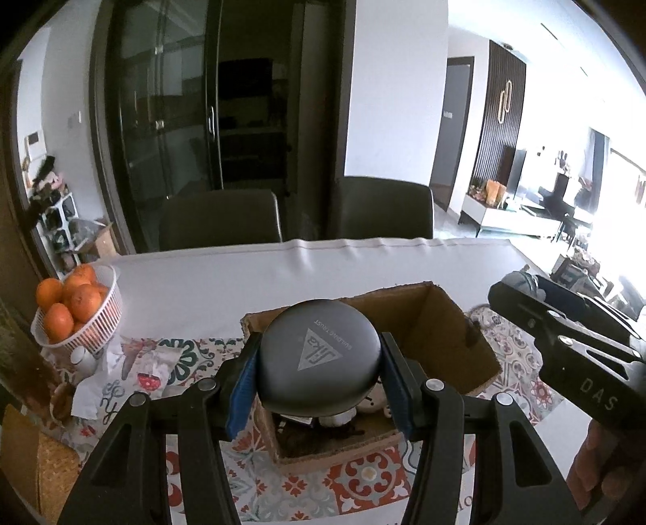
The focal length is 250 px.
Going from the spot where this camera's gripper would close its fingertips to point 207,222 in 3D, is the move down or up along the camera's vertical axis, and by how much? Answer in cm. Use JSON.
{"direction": "up", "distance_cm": 17.8}

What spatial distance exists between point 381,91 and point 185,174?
1.25 metres

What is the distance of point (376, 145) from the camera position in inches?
50.23

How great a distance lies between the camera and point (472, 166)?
2218 mm

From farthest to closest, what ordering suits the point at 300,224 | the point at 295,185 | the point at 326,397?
the point at 300,224 → the point at 295,185 → the point at 326,397

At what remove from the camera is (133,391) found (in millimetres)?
233

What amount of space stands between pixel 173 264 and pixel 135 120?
125.8 centimetres

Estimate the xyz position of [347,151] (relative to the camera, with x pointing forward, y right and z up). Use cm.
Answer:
(127.3, 15.3, 69.4)

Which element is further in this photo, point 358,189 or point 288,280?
point 358,189

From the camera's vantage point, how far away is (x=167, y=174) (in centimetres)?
125.6

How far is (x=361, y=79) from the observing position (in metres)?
1.01

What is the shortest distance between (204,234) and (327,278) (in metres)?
0.37

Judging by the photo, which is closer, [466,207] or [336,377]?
[336,377]

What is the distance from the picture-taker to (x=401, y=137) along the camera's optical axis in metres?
1.26

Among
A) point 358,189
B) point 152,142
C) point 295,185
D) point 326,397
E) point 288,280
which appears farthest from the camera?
point 295,185

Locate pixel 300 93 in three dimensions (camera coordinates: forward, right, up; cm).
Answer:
(120.7, -12.1, 108.9)

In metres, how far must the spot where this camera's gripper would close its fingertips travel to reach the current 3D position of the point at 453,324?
0.21

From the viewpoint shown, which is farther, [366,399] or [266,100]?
[266,100]

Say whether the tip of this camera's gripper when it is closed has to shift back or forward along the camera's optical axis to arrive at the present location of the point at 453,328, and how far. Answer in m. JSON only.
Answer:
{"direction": "forward", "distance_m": 0.135}

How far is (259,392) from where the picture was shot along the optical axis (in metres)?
0.10

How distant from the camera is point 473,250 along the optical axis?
26.17 inches

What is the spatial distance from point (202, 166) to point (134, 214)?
24.70 inches

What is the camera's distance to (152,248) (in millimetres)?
1545

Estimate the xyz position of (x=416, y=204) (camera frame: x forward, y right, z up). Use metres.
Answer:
(0.813, 0.340, 0.247)

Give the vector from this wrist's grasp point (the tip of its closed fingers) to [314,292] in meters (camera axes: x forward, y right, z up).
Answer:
(0.367, -0.012, -0.001)

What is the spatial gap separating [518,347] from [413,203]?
1.960ft

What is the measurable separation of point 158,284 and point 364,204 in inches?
26.11
